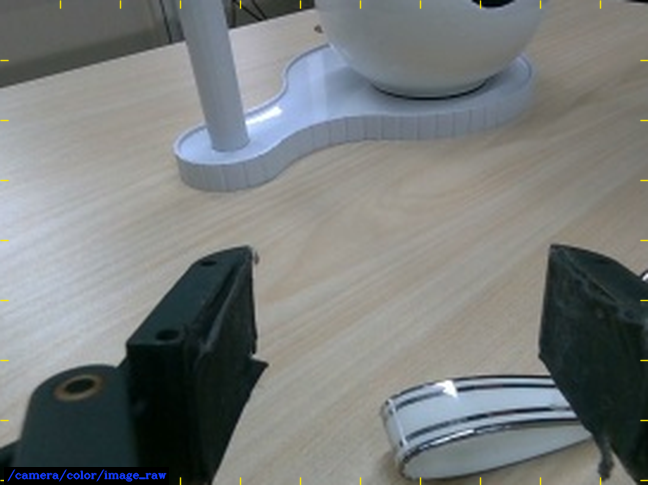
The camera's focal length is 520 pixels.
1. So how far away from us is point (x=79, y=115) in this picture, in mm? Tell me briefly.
The picture puts point (x=79, y=115) at a depth of 360 mm.
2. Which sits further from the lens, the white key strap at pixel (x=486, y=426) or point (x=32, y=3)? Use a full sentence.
Of point (x=32, y=3) and the white key strap at pixel (x=486, y=426), the one with the larger depth is point (x=32, y=3).
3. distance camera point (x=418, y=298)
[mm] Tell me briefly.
From the lens, point (x=418, y=298) is about 185 mm away.
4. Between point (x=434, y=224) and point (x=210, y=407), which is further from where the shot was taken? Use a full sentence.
Out of point (x=210, y=407) and point (x=434, y=224), the one further from the camera is point (x=434, y=224).
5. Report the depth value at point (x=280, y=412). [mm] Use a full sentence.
From the viewpoint of this photo, point (x=280, y=412) is 150 mm away.
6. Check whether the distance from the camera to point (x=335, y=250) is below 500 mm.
yes
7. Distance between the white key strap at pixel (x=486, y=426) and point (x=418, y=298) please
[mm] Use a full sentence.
Taking depth into account, the white key strap at pixel (x=486, y=426) and point (x=418, y=298) are 70 mm apart.
